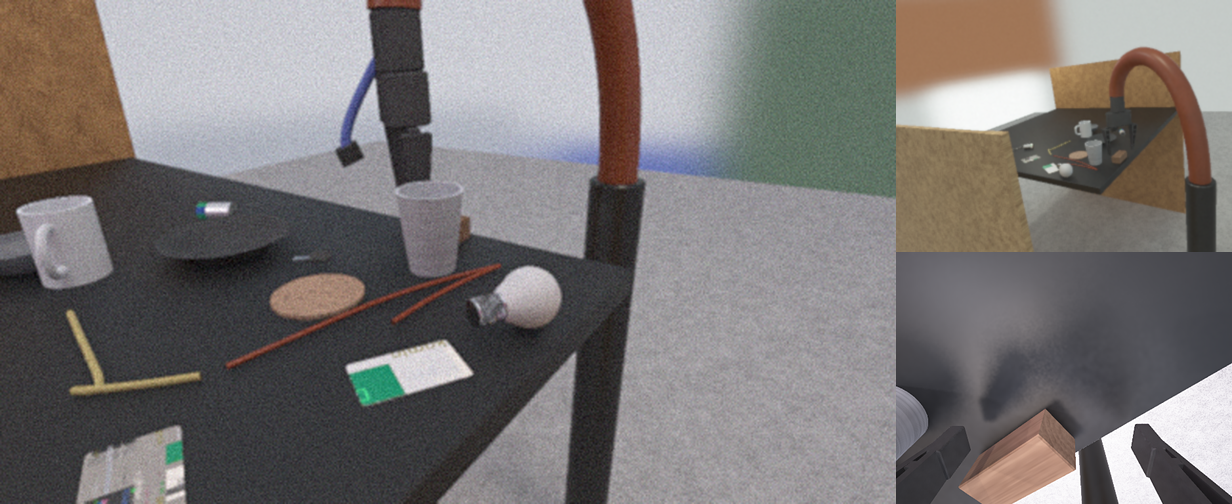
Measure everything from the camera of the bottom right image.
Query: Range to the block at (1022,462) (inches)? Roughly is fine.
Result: 4 inches.
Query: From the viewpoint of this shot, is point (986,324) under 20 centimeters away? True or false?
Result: True.
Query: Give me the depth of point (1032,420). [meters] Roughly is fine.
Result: 0.11 meters.
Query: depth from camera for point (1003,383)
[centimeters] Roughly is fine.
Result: 11 centimeters.
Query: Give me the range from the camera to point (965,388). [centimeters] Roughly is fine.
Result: 11 centimeters.
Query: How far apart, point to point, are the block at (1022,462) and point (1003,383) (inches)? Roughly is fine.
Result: 2 inches.
